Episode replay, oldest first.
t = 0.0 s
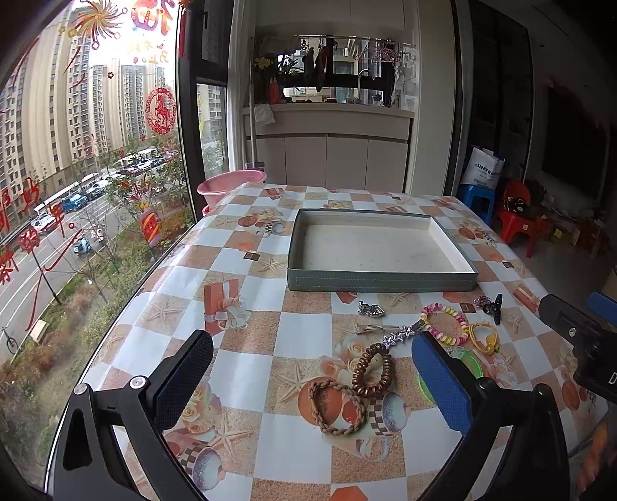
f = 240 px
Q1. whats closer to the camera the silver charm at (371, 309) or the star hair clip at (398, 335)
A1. The star hair clip.

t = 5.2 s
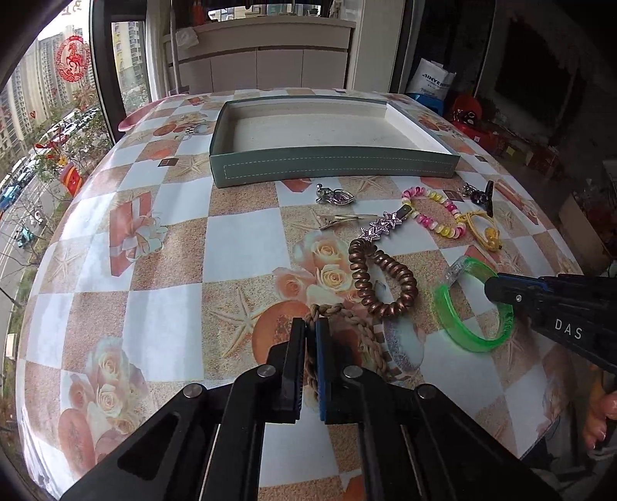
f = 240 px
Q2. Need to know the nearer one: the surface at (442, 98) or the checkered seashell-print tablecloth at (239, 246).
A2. The checkered seashell-print tablecloth at (239, 246).

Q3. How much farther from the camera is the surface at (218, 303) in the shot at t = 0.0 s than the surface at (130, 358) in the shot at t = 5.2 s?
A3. 183 mm.

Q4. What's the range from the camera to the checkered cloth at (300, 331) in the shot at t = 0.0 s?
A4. Around 268 mm.

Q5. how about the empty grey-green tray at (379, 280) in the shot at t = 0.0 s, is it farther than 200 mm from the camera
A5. Yes.

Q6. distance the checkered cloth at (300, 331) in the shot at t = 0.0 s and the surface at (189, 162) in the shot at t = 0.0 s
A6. Around 1270 mm.

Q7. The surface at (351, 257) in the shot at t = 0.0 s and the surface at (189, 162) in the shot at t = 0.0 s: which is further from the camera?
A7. The surface at (189, 162) in the shot at t = 0.0 s.

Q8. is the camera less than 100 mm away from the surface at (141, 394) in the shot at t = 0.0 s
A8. Yes.

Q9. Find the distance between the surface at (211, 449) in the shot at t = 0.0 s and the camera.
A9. Around 146 mm.

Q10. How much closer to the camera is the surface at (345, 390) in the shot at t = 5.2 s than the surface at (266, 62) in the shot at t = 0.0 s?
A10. 1113 mm.

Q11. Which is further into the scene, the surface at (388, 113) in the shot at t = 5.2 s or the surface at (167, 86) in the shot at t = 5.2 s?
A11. The surface at (167, 86) in the shot at t = 5.2 s.

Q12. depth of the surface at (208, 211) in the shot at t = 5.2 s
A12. Around 191 mm.

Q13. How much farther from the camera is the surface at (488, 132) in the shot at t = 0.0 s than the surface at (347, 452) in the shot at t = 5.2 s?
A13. 1282 mm.

